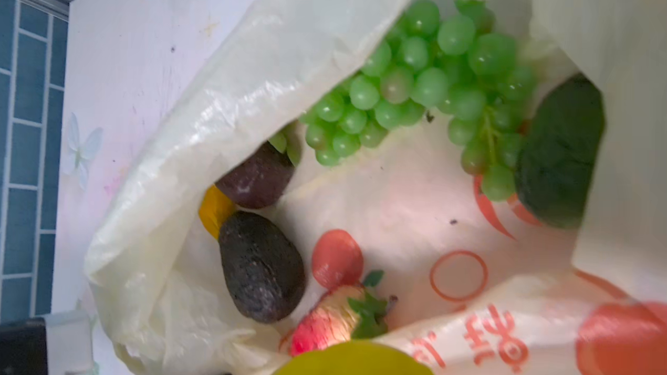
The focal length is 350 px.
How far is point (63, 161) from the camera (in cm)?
52.9
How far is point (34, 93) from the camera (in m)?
0.549
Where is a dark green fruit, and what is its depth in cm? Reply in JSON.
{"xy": [261, 258], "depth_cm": 24.6}
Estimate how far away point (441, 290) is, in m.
0.220
